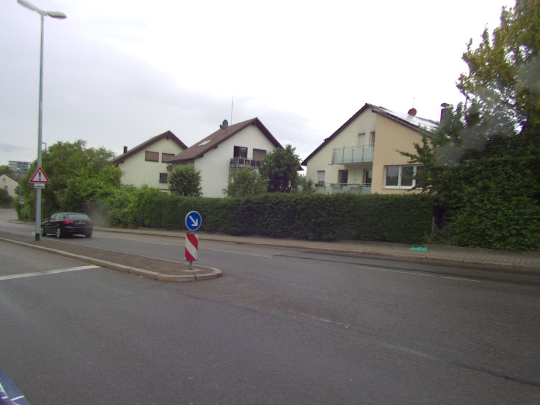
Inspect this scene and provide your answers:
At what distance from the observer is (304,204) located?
16.5m

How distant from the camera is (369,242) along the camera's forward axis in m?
14.6

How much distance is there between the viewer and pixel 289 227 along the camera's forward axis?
1711 centimetres

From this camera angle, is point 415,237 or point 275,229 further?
point 275,229

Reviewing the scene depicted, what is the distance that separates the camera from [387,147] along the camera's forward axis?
2274 centimetres

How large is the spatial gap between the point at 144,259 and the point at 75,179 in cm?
3181

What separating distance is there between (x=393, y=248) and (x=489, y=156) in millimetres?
4562

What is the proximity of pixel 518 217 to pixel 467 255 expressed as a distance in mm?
1898

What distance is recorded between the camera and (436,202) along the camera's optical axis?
516 inches

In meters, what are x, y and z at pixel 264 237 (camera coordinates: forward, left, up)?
(18.21, 0.31, -1.84)

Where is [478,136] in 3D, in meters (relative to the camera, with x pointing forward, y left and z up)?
(11.48, -6.92, 2.12)

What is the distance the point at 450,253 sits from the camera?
465 inches

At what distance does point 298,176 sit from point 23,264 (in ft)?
81.0

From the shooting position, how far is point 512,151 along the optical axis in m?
11.4

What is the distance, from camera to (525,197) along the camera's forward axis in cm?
1117

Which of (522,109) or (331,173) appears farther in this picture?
(331,173)

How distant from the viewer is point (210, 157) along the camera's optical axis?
3650 cm

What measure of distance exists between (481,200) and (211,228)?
1429cm

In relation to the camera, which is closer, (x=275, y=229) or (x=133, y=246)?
(x=133, y=246)

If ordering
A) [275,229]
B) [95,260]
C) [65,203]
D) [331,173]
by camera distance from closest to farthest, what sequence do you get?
[95,260] → [275,229] → [331,173] → [65,203]

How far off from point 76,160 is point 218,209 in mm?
25031

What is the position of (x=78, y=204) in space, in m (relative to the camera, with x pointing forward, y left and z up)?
(35.91, 20.92, -0.15)

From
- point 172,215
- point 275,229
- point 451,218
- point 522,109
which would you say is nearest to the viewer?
point 522,109
